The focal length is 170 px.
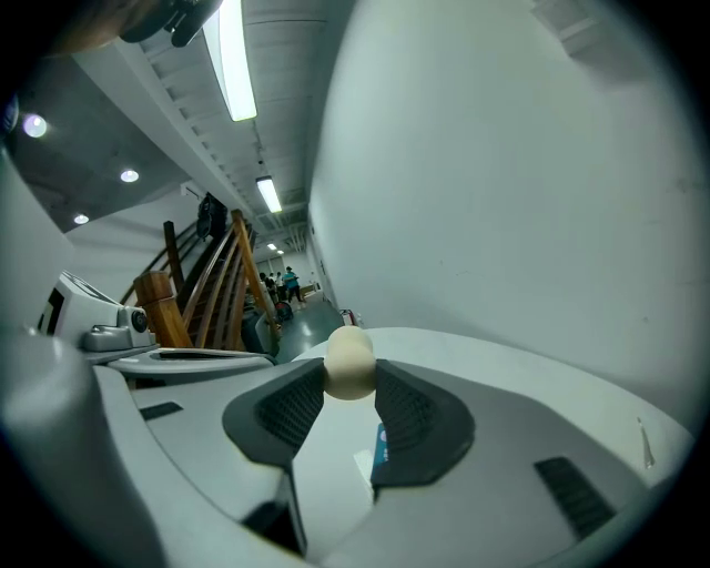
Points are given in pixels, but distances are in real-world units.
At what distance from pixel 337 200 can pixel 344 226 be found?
0.236m

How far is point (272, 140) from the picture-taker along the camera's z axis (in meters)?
1.494

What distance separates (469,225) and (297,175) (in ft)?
9.660

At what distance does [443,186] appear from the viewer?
399 mm

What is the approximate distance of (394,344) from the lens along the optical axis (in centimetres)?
53.0

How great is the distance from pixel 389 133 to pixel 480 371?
79.6 centimetres

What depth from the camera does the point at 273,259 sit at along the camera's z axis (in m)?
4.671

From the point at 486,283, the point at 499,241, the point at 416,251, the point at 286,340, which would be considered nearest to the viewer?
the point at 499,241

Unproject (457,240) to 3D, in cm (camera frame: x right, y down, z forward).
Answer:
(29.3, -11.7, 41.6)

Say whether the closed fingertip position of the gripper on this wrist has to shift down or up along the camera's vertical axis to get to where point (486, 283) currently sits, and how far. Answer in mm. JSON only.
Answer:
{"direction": "up", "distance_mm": 49}

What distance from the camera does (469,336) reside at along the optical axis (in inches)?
17.88

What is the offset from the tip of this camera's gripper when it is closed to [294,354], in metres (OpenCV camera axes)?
(-0.838, 1.009, 2.177)

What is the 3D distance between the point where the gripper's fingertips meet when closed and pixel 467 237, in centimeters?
44.8

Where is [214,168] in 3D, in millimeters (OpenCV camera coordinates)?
(-1599, -1327, 1400)

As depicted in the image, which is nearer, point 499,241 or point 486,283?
point 499,241

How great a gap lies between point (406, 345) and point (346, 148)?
110.3cm

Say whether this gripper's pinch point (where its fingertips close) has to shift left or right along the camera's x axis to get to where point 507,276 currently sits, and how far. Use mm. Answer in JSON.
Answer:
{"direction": "right", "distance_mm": 362}

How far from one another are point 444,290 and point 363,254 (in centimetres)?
72.0

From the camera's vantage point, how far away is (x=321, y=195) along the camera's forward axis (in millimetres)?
1859

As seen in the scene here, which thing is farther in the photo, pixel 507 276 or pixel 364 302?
pixel 364 302

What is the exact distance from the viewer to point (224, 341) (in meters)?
1.432

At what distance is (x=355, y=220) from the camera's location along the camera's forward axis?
3.643 ft

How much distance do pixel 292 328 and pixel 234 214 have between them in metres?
2.473

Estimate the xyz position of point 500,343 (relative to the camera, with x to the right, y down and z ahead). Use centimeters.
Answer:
(39.8, 16.4, 34.9)

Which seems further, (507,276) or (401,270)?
(401,270)

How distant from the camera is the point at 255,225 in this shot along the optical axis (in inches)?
140.45

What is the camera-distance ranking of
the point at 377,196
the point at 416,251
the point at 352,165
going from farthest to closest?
the point at 352,165, the point at 377,196, the point at 416,251
